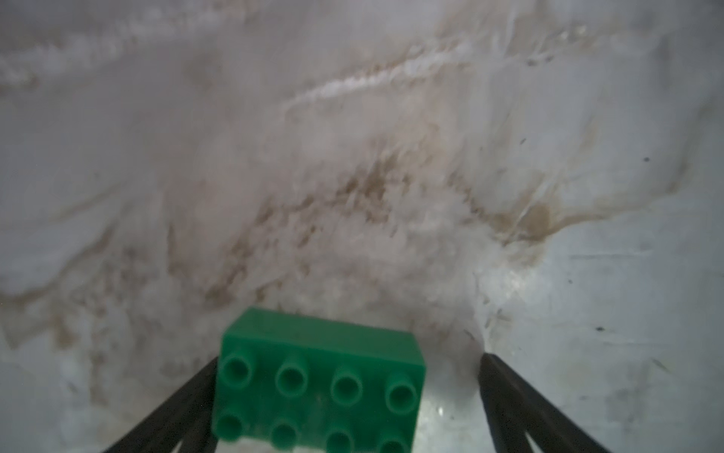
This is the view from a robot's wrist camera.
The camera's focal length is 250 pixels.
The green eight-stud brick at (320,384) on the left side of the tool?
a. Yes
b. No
a. Yes
